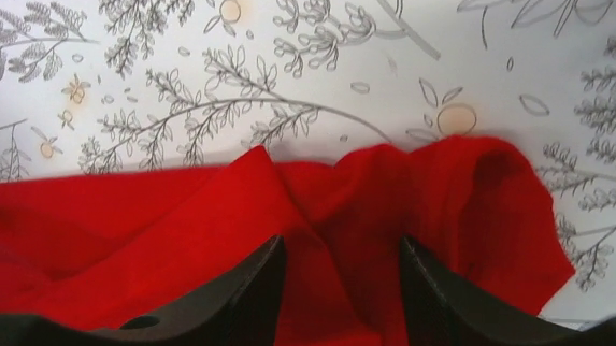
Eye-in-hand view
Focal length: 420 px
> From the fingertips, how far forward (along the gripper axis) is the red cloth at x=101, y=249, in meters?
Roughly 0.025 meters ahead of the tips.
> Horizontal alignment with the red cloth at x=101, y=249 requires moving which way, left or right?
Hmm, left.
